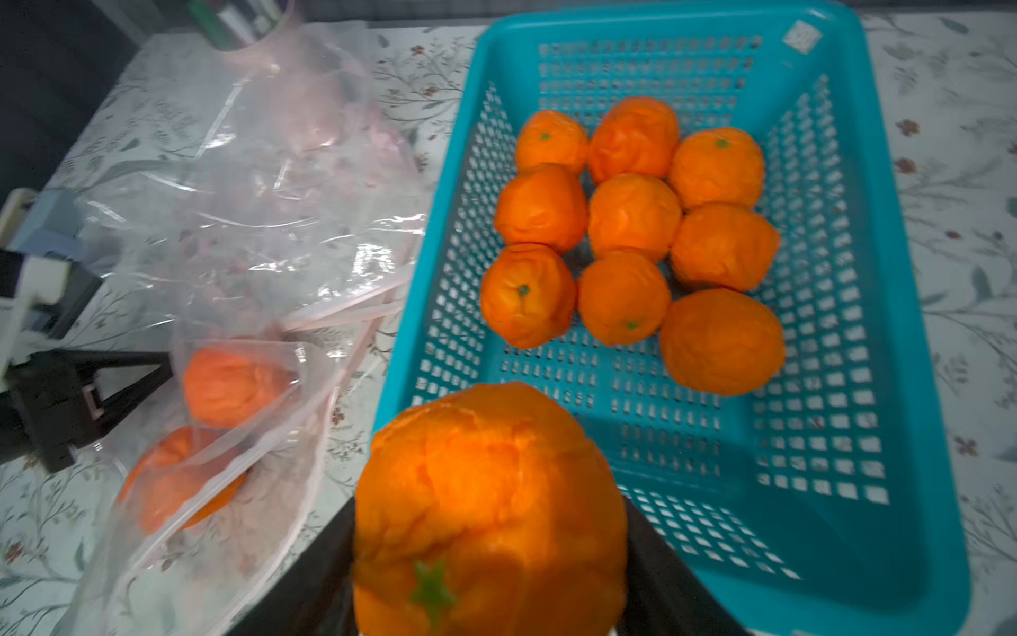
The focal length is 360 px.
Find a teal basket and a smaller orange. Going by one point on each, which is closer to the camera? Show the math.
Teal basket: pixel (792, 484), depth ~ 21.2 cm
Smaller orange: pixel (623, 285), depth ~ 24.4 cm
Compare the depths: 21.2 < 24.4
Answer: teal basket
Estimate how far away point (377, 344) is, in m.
0.332
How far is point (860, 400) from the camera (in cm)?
18.3
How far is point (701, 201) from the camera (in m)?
0.274
